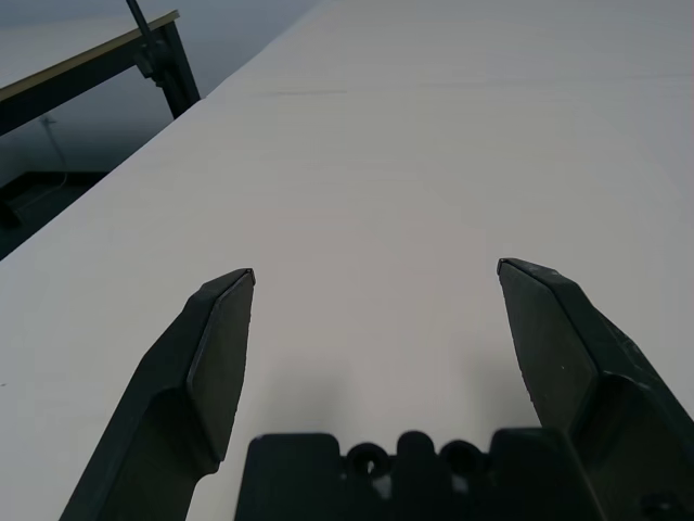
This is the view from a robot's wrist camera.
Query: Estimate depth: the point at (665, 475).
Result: 2.4 in.
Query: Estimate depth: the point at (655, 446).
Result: 2.5 in.
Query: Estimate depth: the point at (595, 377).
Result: 2.9 in.
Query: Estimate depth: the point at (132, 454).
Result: 2.6 in.
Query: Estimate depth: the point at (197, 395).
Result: 3.1 in.
